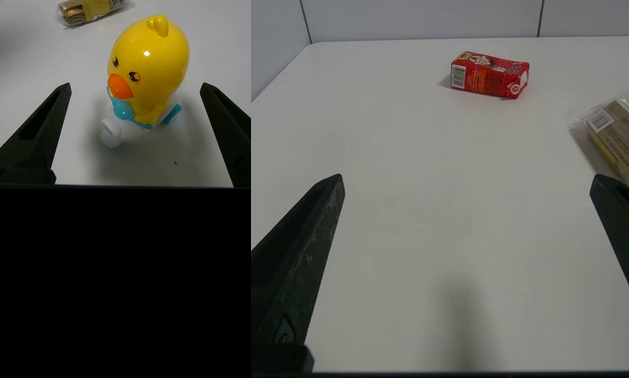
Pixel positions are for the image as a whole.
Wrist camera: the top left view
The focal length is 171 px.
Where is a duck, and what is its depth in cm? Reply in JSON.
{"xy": [147, 68], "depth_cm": 9.6}
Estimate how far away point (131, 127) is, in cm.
15.0
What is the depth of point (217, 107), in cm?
10.2
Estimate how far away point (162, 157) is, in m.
0.183
